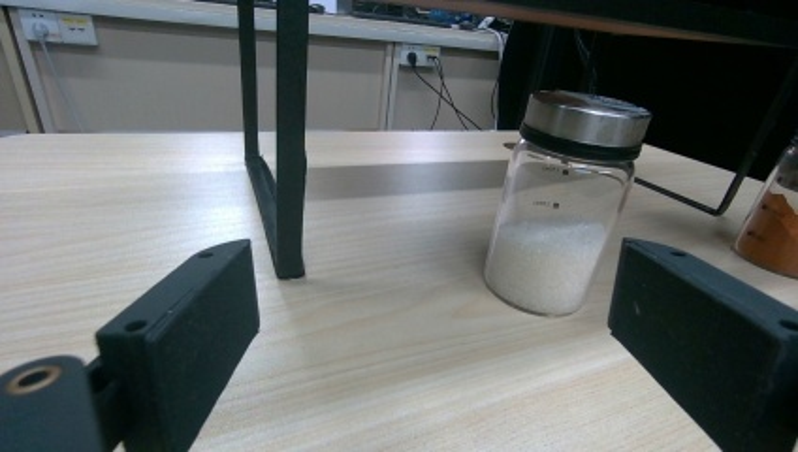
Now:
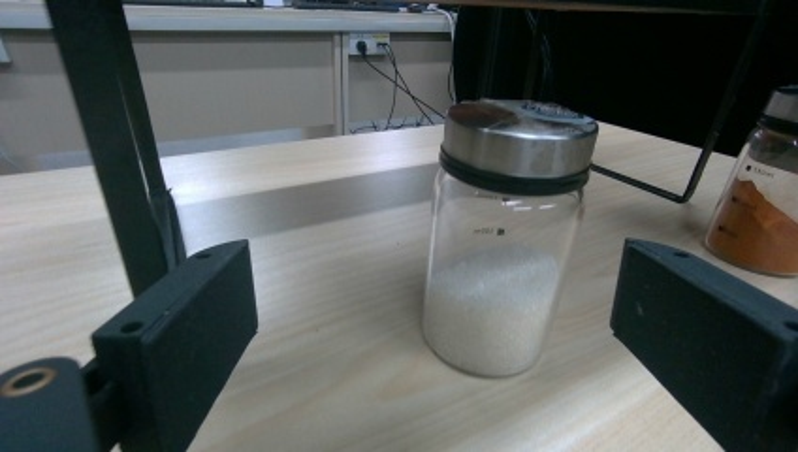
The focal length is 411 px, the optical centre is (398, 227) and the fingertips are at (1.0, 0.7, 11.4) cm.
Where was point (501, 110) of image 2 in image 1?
[573, 97]
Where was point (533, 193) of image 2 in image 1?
[595, 158]
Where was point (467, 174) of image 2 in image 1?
[543, 140]
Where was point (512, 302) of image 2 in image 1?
[568, 248]
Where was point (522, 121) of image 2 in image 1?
[591, 104]
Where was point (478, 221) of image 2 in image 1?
[546, 181]
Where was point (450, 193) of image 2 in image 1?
[523, 159]
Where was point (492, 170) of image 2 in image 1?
[565, 138]
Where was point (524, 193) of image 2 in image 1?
[588, 157]
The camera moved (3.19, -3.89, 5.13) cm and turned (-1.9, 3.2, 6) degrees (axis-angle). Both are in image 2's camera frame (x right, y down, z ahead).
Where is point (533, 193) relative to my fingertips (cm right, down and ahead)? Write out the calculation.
Match in image 1: (595, 158)
Lens distortion: small
Corrected for the turn = (595, 158) rotated by (1.9, -3.2, -6) degrees = (560, 127)
Shift in y = 127 - 193 = -66 px
Pixels from centre = 127 - 227 = -100 px
Depth = (focal length * move down - pixels from centre * move ahead) / shift = (411 * (-3.89) - (-100) * 5.13) / (-66) = (-1598.79 - (-513)) / (-66) = -1085.79 / (-66) = 16.5 cm
Right of the camera = (x - centre x) * depth / focal length = (533 - 398) * 16.5 / 411 = 5.4 cm
Down from the camera = (y - centre y) * depth / focal length = (193 - 227) * 16.5 / 411 = -1.4 cm
Offset = (right, down, depth) - fingertips = (5.4, -1.4, 16.5) - (1.0, 0.7, 11.4) = (4.4, -2.1, 5.1) cm
Between the fingers? no
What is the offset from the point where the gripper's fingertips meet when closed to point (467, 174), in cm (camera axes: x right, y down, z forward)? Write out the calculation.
Match in image 1: (543, 140)
Lens distortion: small
Corrected for the turn = (543, 140) rotated by (1.9, -3.2, -6) degrees = (508, 114)
Shift in y = 114 - 174 = -60 px
Pixels from centre = 114 - 227 = -113 px
Depth = (focal length * move down - pixels from centre * move ahead) / shift = (411 * (-3.89) - (-113) * 5.13) / (-60) = (-1598.79 - (-579.69)) / (-60) = -1019.1 / (-60) = 17.0 cm
Right of the camera = (x - centre x) * depth / focal length = (467 - 398) * 17.0 / 411 = 2.9 cm
Down from the camera = (y - centre y) * depth / focal length = (174 - 227) * 17.0 / 411 = -2.2 cm
Offset = (right, down, depth) - fingertips = (2.9, -2.2, 17.0) - (1.0, 0.7, 11.4) = (1.9, -2.9, 5.6) cm
Between the fingers? no
